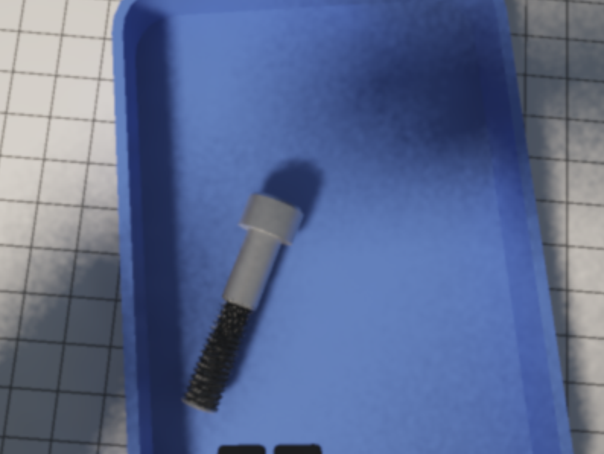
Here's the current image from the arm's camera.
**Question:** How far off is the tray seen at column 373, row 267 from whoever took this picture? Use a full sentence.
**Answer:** Looking through the camera, the tray seen at column 373, row 267 is about 17.5 cm away.

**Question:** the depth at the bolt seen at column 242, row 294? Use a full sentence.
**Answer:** The distance between the camera and the bolt seen at column 242, row 294 comes out to 15.9 cm.

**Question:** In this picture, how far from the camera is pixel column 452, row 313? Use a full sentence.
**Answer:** Pixel column 452, row 313 lies at roughly 17.5 cm from the camera.

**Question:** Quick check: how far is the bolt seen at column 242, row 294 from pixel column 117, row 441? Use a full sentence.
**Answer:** Pixel column 117, row 441 lies at a distance from the bolt seen at column 242, row 294 of about 5.3 cm.

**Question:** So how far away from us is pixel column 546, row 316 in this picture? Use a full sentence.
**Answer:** The estimated depth of pixel column 546, row 316 from the camera is 15.9 cm.

